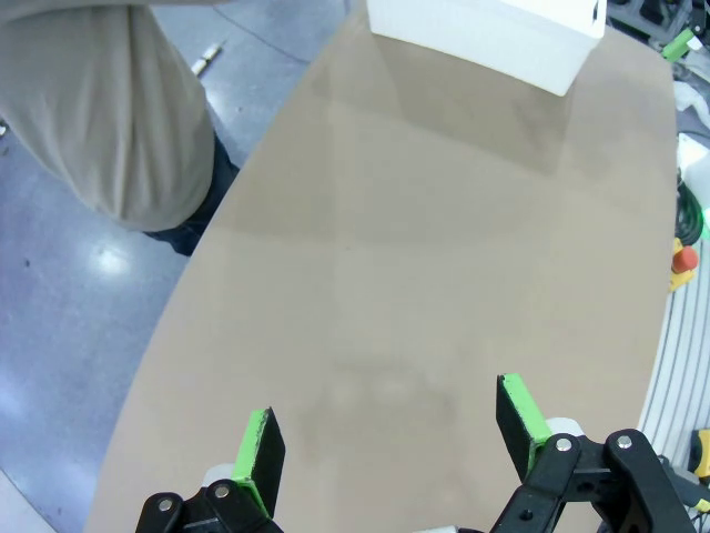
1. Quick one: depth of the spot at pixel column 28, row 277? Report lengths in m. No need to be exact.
Estimated at 1.58 metres.
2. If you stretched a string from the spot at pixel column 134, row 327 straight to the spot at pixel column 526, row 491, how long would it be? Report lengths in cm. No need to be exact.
It's about 168 centimetres.
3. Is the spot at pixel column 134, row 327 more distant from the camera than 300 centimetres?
no
